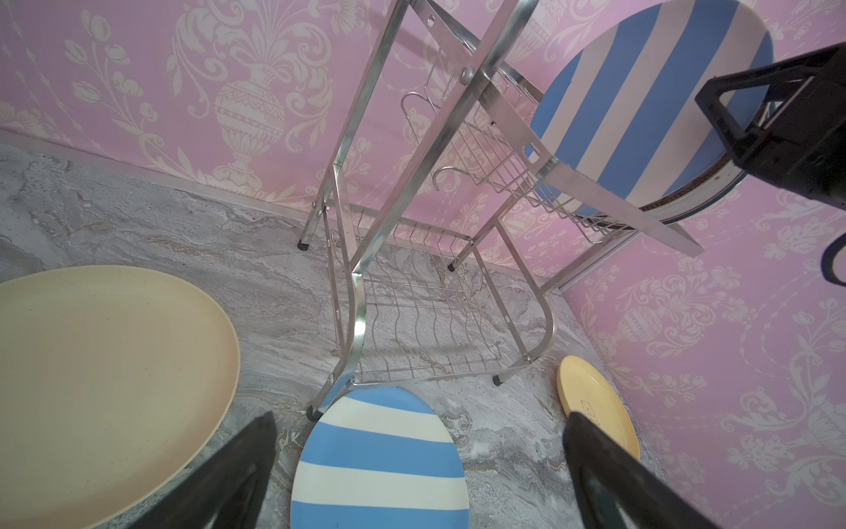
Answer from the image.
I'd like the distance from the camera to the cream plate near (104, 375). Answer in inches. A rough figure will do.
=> 10 in
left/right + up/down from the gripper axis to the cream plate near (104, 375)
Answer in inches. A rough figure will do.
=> 10 in left, 4 in down
